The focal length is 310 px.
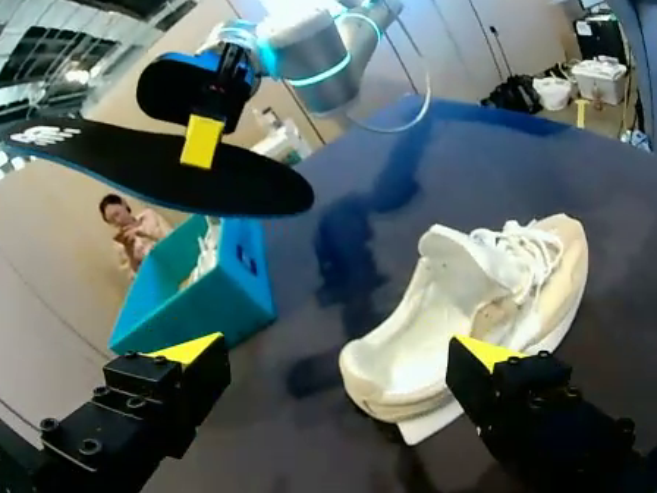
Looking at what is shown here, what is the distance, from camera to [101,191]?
223.1cm

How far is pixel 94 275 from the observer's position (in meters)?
1.838

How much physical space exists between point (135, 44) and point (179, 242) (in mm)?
5445

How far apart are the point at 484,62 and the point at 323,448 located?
2.696m

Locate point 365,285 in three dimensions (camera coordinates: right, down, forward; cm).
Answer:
(5.4, 5.7, 44.9)

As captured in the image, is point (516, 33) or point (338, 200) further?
point (516, 33)

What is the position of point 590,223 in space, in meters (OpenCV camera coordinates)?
(0.327, -0.021, 0.286)

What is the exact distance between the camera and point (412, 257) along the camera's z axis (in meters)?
0.435

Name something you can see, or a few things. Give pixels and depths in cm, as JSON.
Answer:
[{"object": "sneaker", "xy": [489, 304], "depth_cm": 19.5}]

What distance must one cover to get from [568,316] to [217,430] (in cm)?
46.2

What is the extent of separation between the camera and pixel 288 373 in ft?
1.312

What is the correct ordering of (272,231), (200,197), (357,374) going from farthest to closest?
(272,231)
(357,374)
(200,197)

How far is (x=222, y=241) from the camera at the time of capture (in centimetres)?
49.1

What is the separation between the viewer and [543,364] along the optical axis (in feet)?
0.232

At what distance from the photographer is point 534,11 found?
162.4cm

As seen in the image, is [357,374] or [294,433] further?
[294,433]

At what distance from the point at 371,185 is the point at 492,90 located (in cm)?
225.1

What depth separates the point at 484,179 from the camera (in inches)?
18.18
